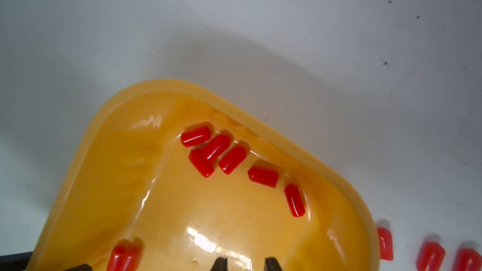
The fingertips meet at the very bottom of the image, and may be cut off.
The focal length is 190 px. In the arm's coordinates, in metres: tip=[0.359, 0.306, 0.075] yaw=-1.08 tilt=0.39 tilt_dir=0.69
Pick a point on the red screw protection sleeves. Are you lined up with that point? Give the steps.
Red screw protection sleeves: at (216, 146)
Going straight down, the gripper lands at: (248, 220)
Error right in the picture: about -0.026 m
Error up in the picture: about 0.057 m
Picture right, in the arm's axes = (cos(yaw), sin(yaw)) = (cos(-1.08), sin(-1.08)) = (0.471, -0.882)
Picture up, in the arm's axes = (-sin(yaw), cos(yaw)) = (0.882, 0.471)
Move = error right * picture right + error up * picture up = -0.026 * (0.471, -0.882) + 0.057 * (0.882, 0.471) = (0.038, 0.050) m
Goal = tip + move = (0.359, 0.306) + (0.038, 0.050) = (0.397, 0.356) m
Distance to move = sqrt(0.038^2 + 0.050^2) = 0.063 m
Lined up (within 0.02 m)? 0.063 >= 0.02, so no
